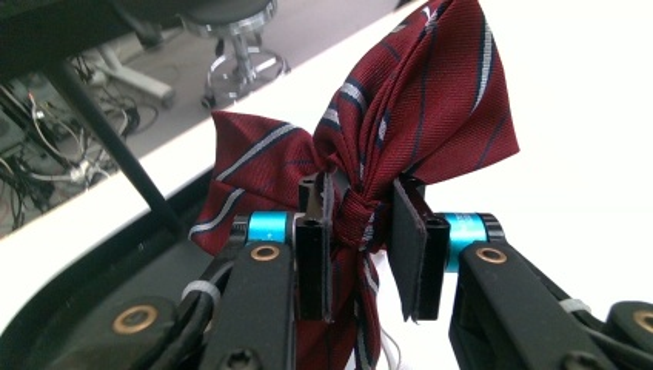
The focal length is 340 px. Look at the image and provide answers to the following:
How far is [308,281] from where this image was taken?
0.08 m

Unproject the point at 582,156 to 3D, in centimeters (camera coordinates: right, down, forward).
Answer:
(24.0, -2.7, 31.0)

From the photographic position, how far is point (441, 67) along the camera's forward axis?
0.312ft

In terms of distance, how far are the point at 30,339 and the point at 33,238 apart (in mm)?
122

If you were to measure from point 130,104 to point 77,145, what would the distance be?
29.6 centimetres

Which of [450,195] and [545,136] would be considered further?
[545,136]

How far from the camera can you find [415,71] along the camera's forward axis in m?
0.09

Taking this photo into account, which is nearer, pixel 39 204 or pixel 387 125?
pixel 387 125

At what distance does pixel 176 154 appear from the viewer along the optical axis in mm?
377

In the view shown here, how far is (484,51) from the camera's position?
3.71 inches

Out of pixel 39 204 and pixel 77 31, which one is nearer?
pixel 77 31

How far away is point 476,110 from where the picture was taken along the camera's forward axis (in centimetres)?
9.9

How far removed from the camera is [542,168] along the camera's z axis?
305 mm

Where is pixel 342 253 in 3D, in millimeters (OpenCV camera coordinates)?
(5, 20, 97)

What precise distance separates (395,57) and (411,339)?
0.636 ft

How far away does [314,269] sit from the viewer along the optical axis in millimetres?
78

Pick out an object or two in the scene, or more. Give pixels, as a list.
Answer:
- striped maroon bow tie [370,131]

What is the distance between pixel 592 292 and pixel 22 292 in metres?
0.45
